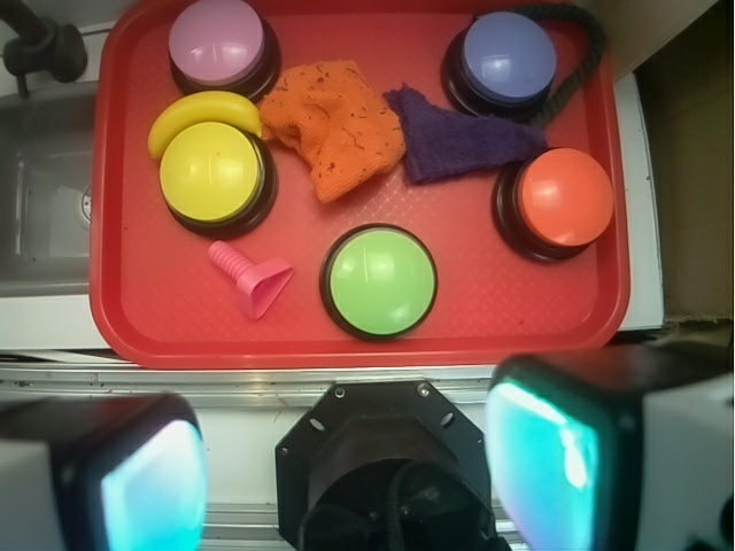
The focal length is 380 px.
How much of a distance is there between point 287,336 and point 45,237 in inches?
8.57

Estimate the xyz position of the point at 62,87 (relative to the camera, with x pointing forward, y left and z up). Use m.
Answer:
(0.299, 0.246, 0.166)

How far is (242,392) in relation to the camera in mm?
281

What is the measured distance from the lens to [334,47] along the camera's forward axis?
30.4 cm

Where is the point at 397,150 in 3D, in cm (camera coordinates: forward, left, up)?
(26.7, -3.5, 9.2)

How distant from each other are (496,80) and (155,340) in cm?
32.1

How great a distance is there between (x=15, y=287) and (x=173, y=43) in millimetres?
235

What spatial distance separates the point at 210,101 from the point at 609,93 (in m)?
0.314

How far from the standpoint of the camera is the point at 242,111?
268 millimetres

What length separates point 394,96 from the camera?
295mm

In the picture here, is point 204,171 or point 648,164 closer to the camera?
point 204,171

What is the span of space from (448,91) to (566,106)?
4.06 inches

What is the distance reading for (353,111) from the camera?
257mm

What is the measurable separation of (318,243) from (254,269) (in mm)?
57

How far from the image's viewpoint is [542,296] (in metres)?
0.293

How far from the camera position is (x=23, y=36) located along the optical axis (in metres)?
0.260

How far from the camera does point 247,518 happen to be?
0.277 metres

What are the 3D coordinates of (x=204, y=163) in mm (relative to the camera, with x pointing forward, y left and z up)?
(254, 98, 80)

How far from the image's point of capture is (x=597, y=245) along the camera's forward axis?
11.65 inches
